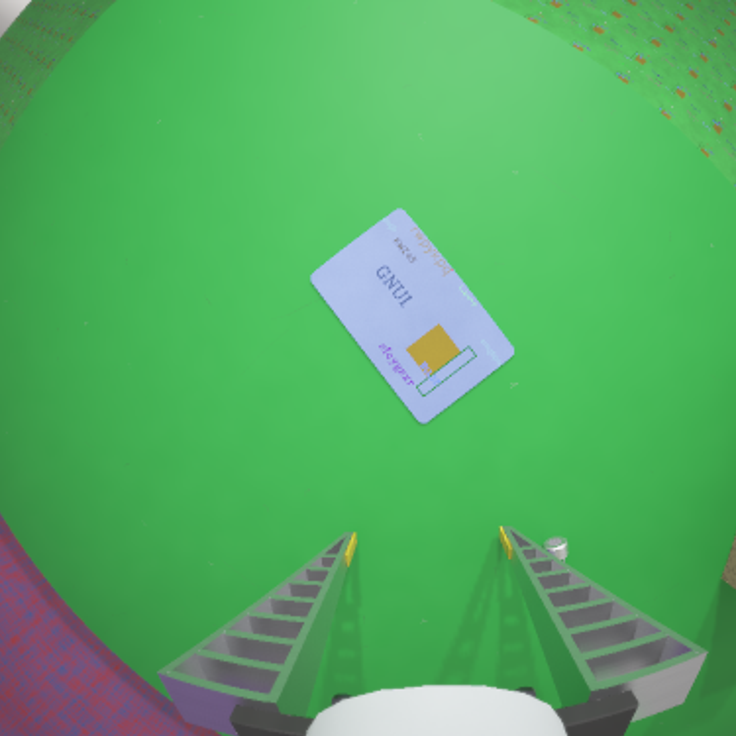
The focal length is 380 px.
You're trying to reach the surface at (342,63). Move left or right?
left
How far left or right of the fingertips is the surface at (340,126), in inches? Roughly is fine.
left by 2 inches
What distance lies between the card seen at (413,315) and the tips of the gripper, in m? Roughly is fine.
0.10 meters
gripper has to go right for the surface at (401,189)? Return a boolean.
false
